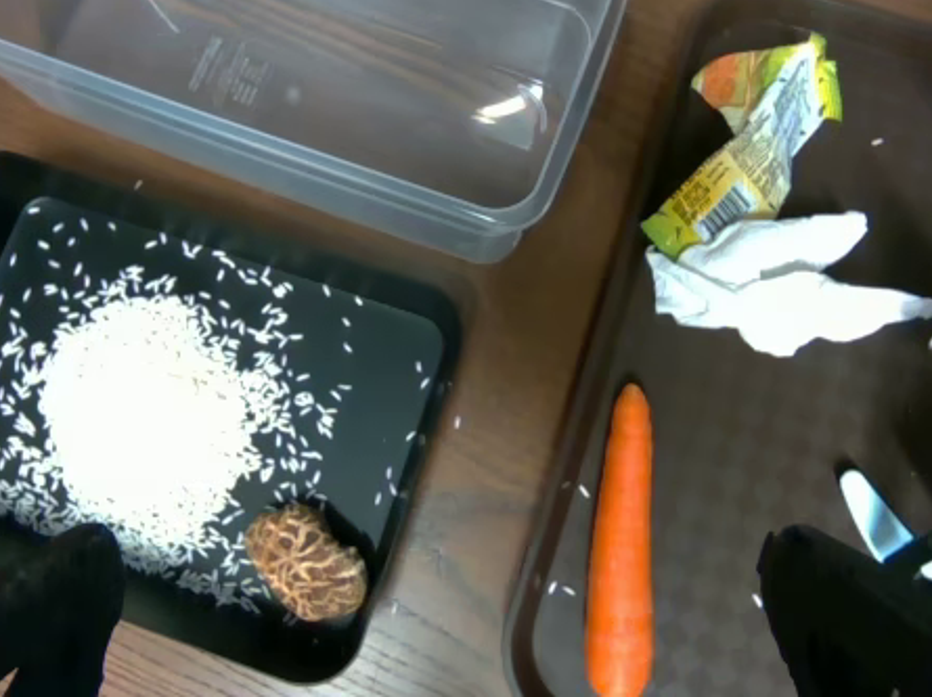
<question>If the image is covered over from the bottom upward, is the orange carrot hidden before the white tissue?</question>
<answer>yes</answer>
<question>Which half of the picture would contain the orange carrot, left or right, after a flip that keeps the left and right edges where they are?</question>
<answer>right</answer>
<question>If the image centre were the origin and the x-axis pointed right, would the orange carrot's x value be positive or negative?</question>
<answer>positive</answer>
<question>If the image were rotated by two quarter turns, would the white tissue sit on the left or right?</question>
<answer>left</answer>
